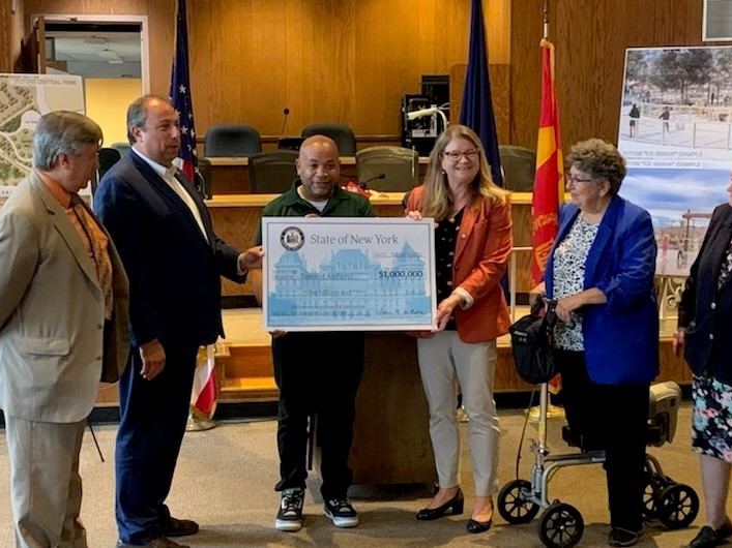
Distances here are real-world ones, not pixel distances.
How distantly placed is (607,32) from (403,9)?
510 centimetres

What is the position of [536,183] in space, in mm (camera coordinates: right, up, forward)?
(859, 455, 4827)

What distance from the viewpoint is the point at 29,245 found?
2.60 meters

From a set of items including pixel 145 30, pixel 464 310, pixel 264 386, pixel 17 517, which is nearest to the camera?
pixel 17 517

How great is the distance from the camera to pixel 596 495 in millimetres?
3956

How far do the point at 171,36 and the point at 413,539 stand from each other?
27.5 feet

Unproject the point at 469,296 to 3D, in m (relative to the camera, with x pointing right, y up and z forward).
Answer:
(0.36, -0.08, 3.36)

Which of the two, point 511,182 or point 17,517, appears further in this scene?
point 511,182

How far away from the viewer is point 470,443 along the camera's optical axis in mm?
3545

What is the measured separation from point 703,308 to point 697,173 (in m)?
1.94

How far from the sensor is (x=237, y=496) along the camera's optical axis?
157 inches

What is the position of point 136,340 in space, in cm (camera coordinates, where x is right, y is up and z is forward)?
(-72, -21, 304)

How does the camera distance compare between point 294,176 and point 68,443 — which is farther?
point 294,176

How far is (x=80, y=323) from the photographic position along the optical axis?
106 inches

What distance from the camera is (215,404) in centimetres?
481

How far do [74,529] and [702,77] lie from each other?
3712 millimetres

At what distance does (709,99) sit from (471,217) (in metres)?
2.15

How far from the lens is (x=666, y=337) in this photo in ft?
17.6

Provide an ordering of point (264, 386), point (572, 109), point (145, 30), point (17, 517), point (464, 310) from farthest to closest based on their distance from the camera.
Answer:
point (145, 30) > point (572, 109) > point (264, 386) > point (464, 310) > point (17, 517)

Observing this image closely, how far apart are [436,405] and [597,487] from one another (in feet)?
3.14

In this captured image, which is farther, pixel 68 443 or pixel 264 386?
pixel 264 386

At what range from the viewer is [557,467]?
3.44 m

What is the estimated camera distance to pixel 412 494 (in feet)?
13.0
